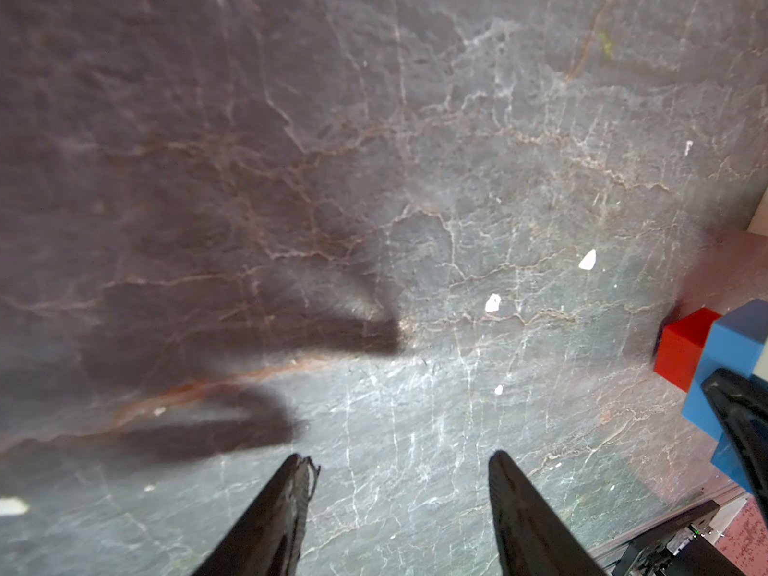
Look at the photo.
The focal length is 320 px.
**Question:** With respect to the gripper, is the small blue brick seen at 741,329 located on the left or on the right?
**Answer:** Right.

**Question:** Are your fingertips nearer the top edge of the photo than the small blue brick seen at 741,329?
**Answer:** No.

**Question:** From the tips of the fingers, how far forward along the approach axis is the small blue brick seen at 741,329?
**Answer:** Approximately 6.2 cm.

